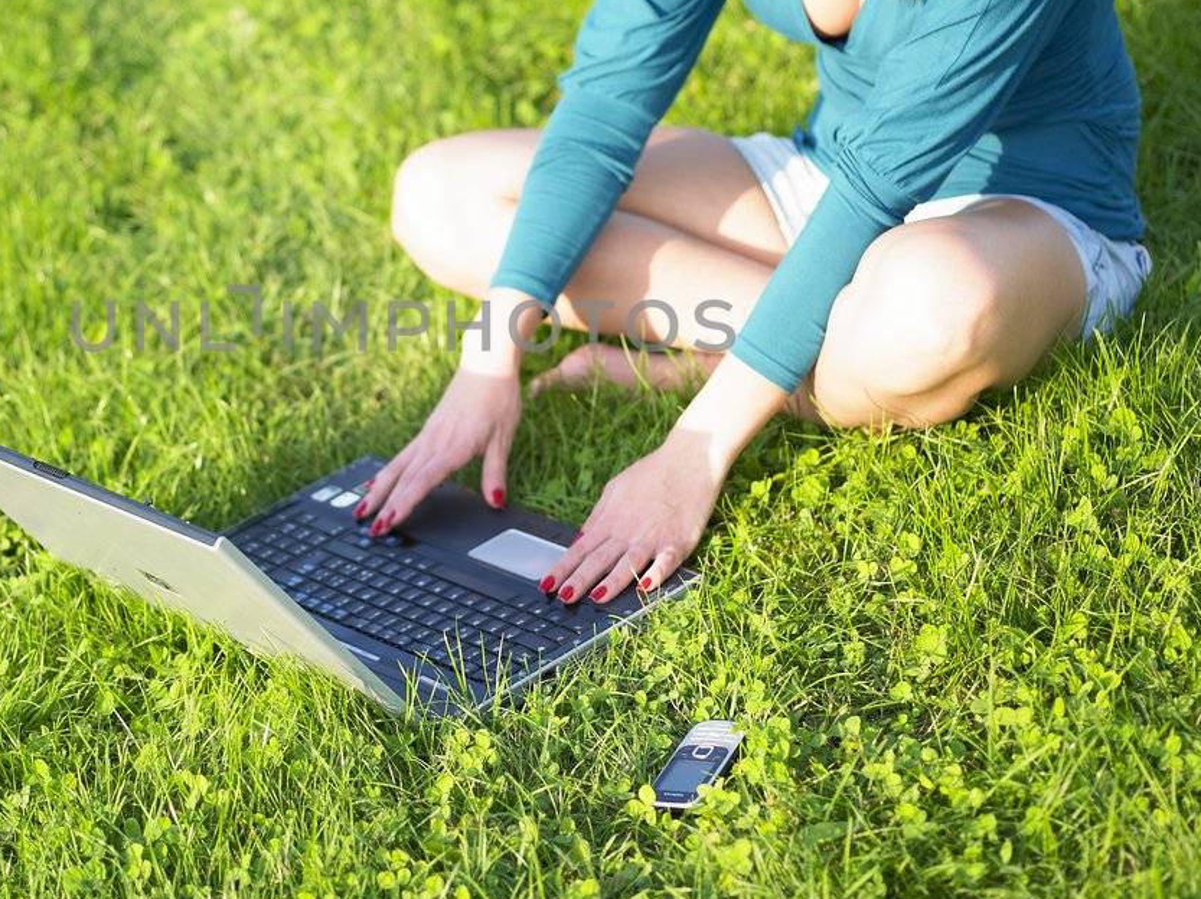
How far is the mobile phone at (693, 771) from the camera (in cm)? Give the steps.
Edge pixels: (728, 721), (667, 809)
Physical size across the view: about 13.5 cm
Apparent size = sqrt((728 - 667)^2 + (809 - 721)^2) = 107 px
Focal length: about 1950 px
Depth = focal length * physical size / apparent size = 1950 * 13.5 / 107 = 246.0 cm
